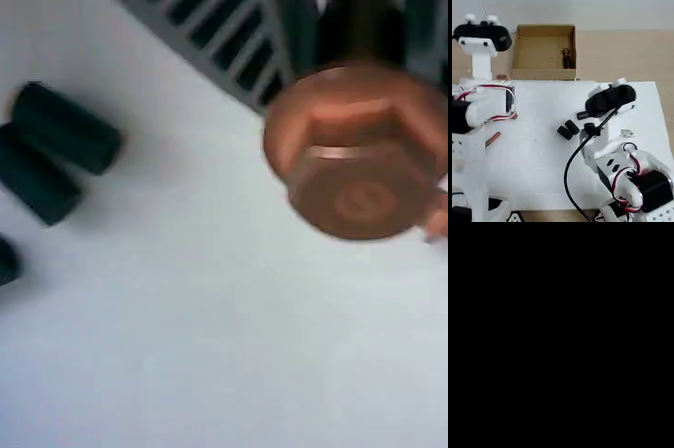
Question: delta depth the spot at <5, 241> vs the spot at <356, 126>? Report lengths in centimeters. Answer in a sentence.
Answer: Taking the spot at <356, 126> as the reference, the spot at <5, 241> is farther away by 22.9 centimeters.

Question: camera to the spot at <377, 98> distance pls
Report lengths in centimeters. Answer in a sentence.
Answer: In this image, the depth of the spot at <377, 98> is roughly 6.5 centimeters.

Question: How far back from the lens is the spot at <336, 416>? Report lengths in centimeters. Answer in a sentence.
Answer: Seen from the camera, the spot at <336, 416> lies at a depth of 30.3 centimeters.

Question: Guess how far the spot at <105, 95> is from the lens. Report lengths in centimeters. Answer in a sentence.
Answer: The z-distance from the camera to the spot at <105, 95> is 30.3 centimeters.

